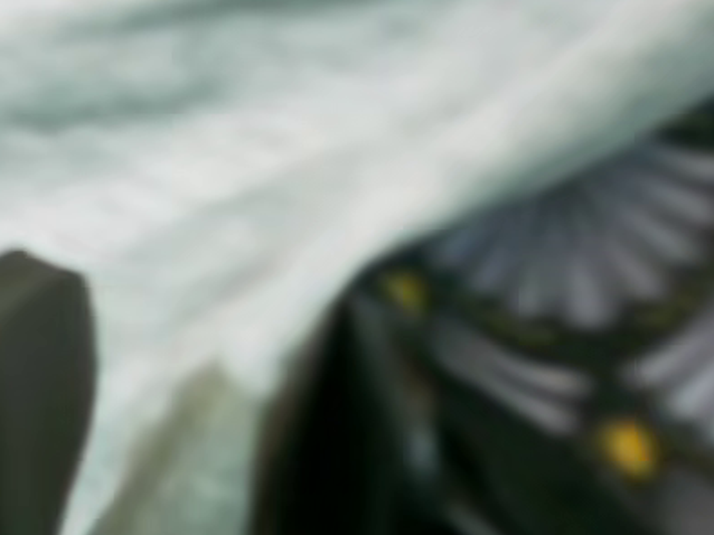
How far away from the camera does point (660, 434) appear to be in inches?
4.17

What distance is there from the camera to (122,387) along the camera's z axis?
0.357ft

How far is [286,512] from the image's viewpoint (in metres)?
0.105

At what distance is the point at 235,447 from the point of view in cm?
10.2

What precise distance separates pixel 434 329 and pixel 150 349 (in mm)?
31

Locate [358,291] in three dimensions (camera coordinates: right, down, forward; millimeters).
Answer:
(0, 3, 103)

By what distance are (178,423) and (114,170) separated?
32 millimetres

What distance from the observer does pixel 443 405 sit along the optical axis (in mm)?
89

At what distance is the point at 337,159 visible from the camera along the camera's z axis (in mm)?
108

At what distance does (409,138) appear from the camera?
105mm

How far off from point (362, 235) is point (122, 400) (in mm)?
32

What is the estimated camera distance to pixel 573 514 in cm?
7.8

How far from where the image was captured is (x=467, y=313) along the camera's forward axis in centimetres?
10.5

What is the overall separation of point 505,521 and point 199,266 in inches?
1.89

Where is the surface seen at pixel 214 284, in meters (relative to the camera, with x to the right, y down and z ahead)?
(-0.016, 0.002, 0.109)

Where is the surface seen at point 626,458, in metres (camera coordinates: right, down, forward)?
(0.027, 0.020, 0.107)
